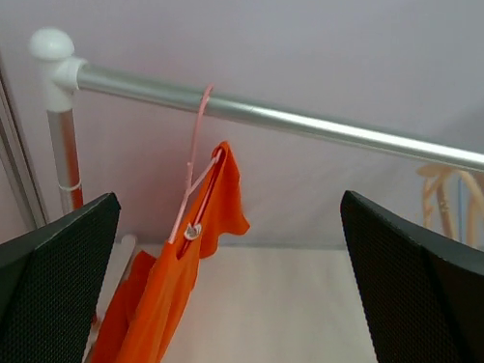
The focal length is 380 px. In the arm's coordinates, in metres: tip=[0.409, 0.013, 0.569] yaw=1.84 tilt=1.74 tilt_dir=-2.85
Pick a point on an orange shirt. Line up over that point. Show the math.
Orange shirt: at (149, 301)
Going straight down, the gripper lands: below the picture
Offset right in the picture: about -0.044 m
Offset up in the picture: about 0.045 m
Picture right, in the arm's axes = (cos(yaw), sin(yaw)) = (cos(1.84), sin(1.84)) = (-0.266, 0.964)
Picture up, in the arm's axes = (-sin(yaw), cos(yaw)) = (-0.964, -0.266)
Move = offset right * picture right + offset up * picture up = -0.044 * (-0.266, 0.964) + 0.045 * (-0.964, -0.266) = (-0.032, -0.054) m
Goal = tip + move = (0.409, 0.013) + (-0.032, -0.054) = (0.377, -0.041) m
Distance to move = sqrt((-0.032)^2 + (-0.054)^2) = 0.063 m
Lined up to begin with (within 0.02 m)? 0.063 >= 0.02, so no
